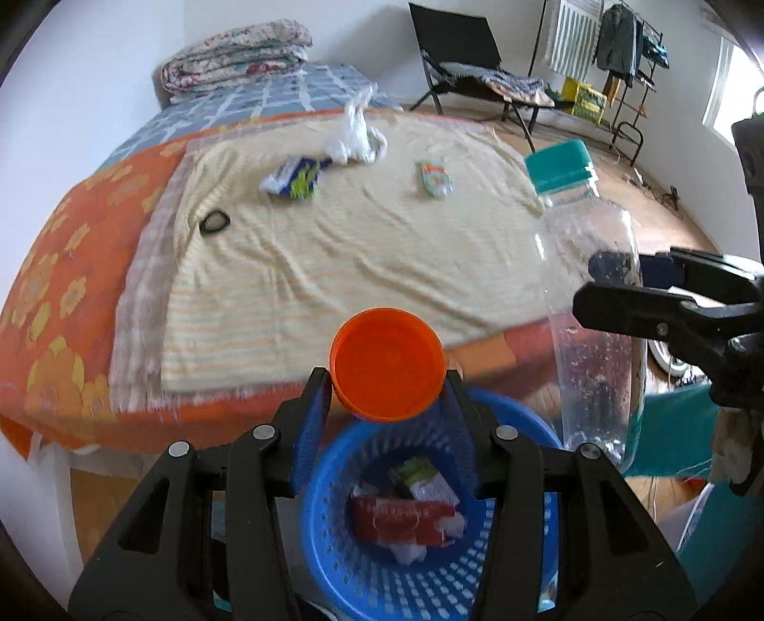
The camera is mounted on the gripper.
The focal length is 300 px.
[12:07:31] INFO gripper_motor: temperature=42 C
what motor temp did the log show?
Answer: The gripper motor temperature was 42 C.
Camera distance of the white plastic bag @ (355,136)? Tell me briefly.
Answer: Close to 32.4 centimetres.
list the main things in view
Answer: There's an orange cup, a clear bottle-like container, a blue basket, small packets, a white plastic bag, a cloth-covered table, a bed, a black chair and a clothes rack.
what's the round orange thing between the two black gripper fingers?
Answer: It looks like an orange cup.
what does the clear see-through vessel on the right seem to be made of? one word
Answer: Plastic
